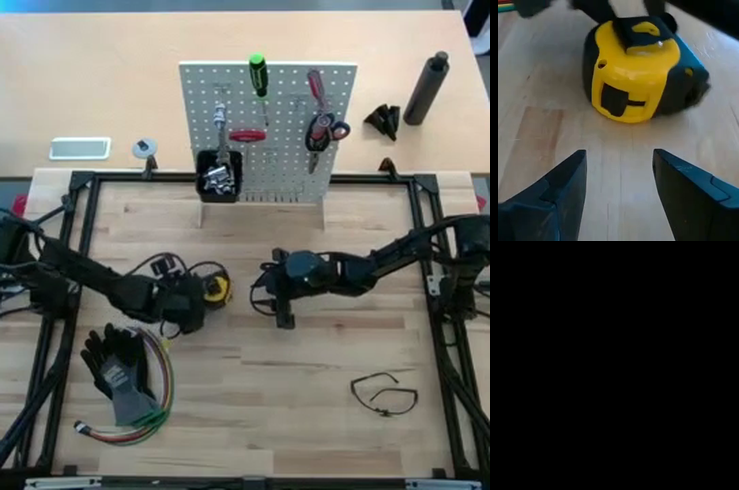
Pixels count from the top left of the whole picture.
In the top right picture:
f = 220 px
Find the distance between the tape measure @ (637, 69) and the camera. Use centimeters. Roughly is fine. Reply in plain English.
The camera is separated from the tape measure @ (637, 69) by 14 cm.
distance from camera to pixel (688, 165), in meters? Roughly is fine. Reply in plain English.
Looking through the camera, pixel (688, 165) is about 0.09 m away.
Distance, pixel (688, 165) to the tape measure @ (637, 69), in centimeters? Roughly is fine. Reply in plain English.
The Euclidean distance from pixel (688, 165) to the tape measure @ (637, 69) measures 8 cm.
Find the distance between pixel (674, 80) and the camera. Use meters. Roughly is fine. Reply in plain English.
The range from the camera to pixel (674, 80) is 0.15 m.
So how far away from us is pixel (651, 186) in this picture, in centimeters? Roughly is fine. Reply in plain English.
Measured from the camera, pixel (651, 186) is 14 cm away.
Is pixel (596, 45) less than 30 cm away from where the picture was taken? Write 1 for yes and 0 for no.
1
